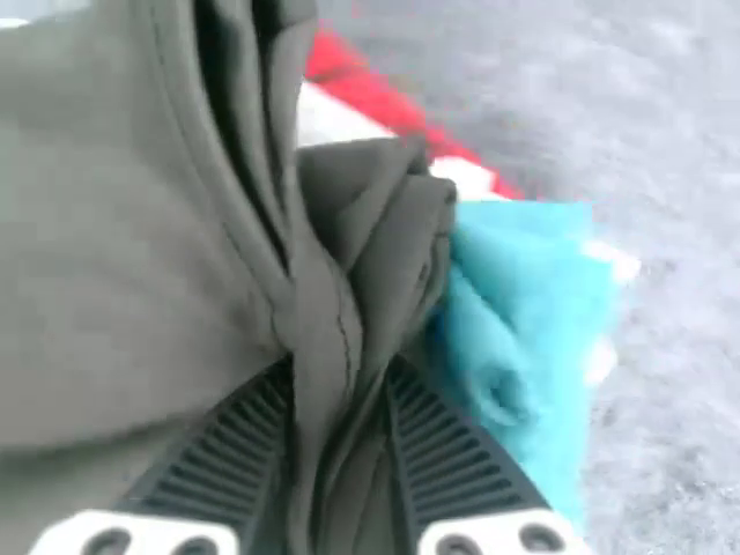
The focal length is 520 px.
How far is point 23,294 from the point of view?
0.137 m

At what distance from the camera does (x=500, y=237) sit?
0.127 metres

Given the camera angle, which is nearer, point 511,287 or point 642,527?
point 511,287

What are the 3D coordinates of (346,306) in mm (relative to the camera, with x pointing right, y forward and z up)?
(-7, 110, -6)

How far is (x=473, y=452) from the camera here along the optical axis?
0.299 ft

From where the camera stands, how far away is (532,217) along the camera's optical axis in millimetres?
135

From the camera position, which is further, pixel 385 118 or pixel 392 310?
pixel 385 118

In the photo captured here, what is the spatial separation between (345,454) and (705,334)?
210 mm

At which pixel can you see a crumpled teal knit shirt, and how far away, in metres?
(519, 312), 0.122 metres

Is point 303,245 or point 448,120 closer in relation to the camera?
point 303,245

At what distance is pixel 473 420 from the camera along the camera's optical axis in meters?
0.099

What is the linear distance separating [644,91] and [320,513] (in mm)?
241

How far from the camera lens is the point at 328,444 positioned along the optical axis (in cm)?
11.6

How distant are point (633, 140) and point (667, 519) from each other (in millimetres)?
176

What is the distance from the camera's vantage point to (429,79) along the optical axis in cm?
23.4

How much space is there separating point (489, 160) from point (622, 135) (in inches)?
2.67

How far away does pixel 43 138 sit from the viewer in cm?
14.1

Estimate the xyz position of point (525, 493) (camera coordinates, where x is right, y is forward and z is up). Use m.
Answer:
(0.022, 0.081, -0.033)
